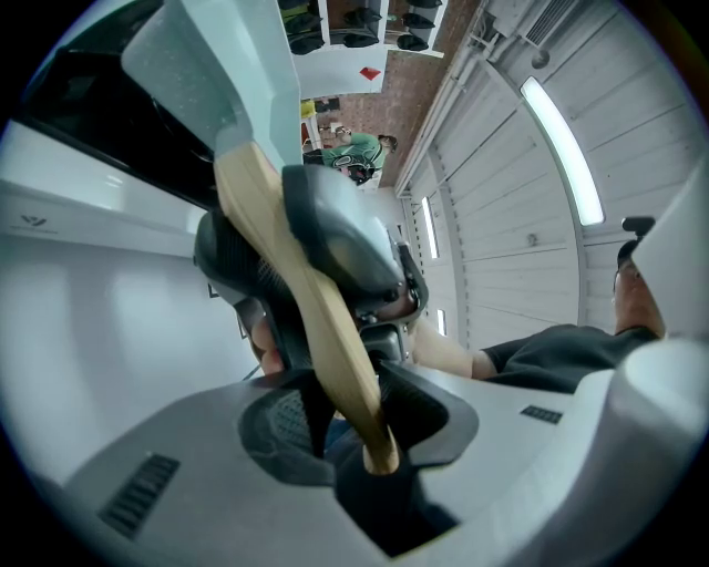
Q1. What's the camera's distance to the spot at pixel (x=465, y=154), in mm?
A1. 1840 millimeters.

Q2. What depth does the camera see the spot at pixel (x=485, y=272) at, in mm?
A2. 2043 millimeters.

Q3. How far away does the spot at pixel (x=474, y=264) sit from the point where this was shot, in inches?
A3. 88.9 inches.

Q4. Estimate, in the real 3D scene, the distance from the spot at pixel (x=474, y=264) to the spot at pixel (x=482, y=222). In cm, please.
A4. 65.4 centimeters.

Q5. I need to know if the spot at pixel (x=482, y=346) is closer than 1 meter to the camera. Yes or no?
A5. No.

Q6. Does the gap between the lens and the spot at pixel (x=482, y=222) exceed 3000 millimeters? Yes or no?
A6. No.

